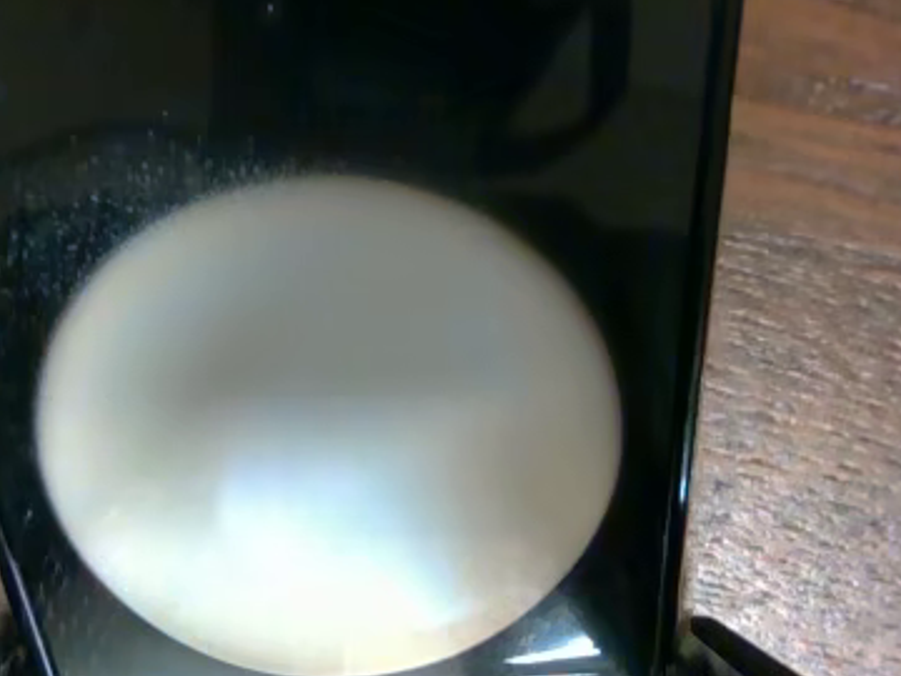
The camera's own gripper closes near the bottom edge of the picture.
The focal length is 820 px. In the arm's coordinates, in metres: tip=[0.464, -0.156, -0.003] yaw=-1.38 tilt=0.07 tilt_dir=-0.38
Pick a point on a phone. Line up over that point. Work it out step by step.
Phone: pixel (103, 73)
Going straight down, the gripper lands at: (361, 654)
Offset right in the image ≈ -0.020 m
Offset up in the image ≈ 0.064 m
Image right, in the arm's axes = (cos(yaw), sin(yaw)) = (cos(-1.38), sin(-1.38)) = (0.190, -0.982)
Image up, in the arm's axes = (-sin(yaw), cos(yaw)) = (0.982, 0.190)
Move = offset right · image right + offset up · image up = -0.020 · (0.190, -0.982) + 0.064 · (0.982, 0.190) = (0.059, 0.032) m
Target = tip + move = (0.464, -0.156) + (0.059, 0.032) = (0.523, -0.124) m
Distance to move = √(0.059² + 0.032²) = 0.067 m
Already lined up (within 0.02 m)? 0.067 ≥ 0.02, so no
